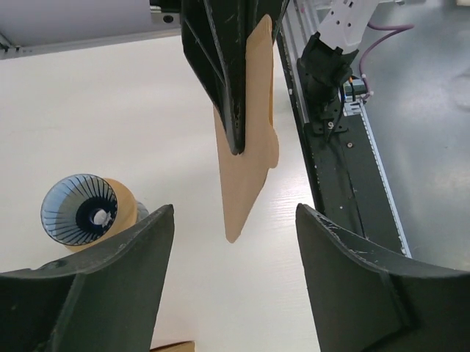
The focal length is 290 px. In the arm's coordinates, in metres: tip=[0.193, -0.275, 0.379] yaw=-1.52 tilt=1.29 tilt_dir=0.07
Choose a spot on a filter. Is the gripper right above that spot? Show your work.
Filter: at (78, 209)
Where the gripper would land: (237, 222)
Error right in the image ≈ -0.256 m
Error up in the image ≈ 0.086 m
Image right, in the arm's axes = (cos(yaw), sin(yaw)) = (cos(-1.52), sin(-1.52)) = (0.051, -0.999)
Image up, in the arm's axes = (-sin(yaw), cos(yaw)) = (0.999, 0.051)
Move = error right × image right + error up × image up = -0.256 × (0.051, -0.999) + 0.086 × (0.999, 0.051) = (0.073, 0.260) m
New position = tip + move = (0.193, -0.275) + (0.073, 0.260) = (0.266, -0.015) m
Distance to move = √(0.073² + 0.260²) = 0.270 m
Lined up (within 0.02 m)? 0.270 ≥ 0.02, so no
